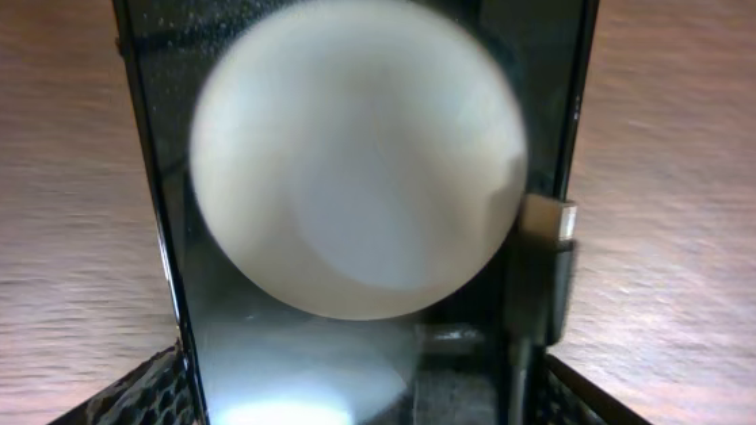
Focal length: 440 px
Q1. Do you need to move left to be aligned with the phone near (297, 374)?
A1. yes

